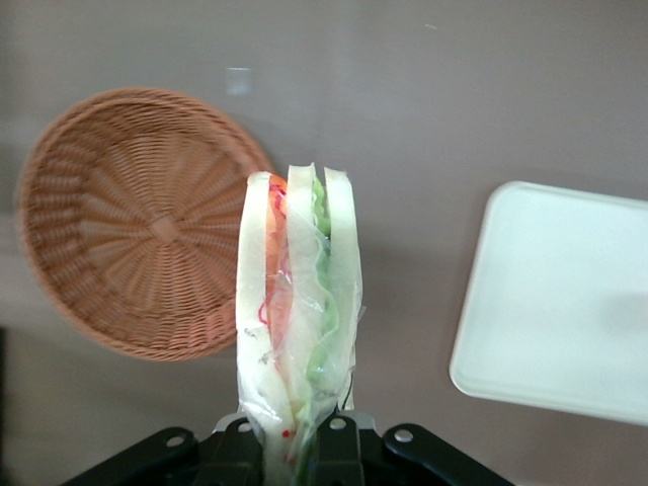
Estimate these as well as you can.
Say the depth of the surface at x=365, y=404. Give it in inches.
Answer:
19.9 in
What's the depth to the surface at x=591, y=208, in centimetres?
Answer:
44.6 cm
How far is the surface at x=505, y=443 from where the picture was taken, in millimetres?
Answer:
510 mm
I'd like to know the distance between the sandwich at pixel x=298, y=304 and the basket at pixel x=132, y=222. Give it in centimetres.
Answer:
39.7 cm
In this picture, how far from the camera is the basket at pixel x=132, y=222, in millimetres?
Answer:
456 mm
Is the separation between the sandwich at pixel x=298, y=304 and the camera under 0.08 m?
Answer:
no
